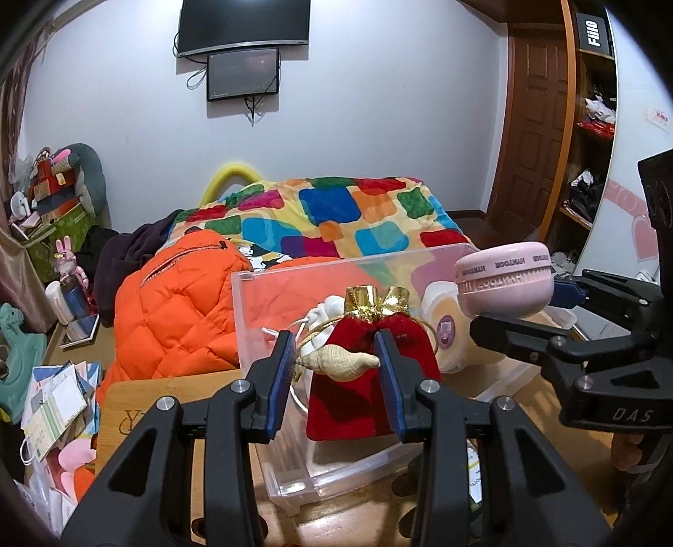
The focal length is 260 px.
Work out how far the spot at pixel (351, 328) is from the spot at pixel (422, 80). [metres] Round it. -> 1.91
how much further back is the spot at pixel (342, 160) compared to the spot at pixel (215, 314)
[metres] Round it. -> 1.31
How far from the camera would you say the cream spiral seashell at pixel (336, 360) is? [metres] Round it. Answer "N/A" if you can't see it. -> 0.11
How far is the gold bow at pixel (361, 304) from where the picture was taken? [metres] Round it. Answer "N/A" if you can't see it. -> 0.14
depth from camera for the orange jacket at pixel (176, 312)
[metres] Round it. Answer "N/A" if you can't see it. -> 0.25
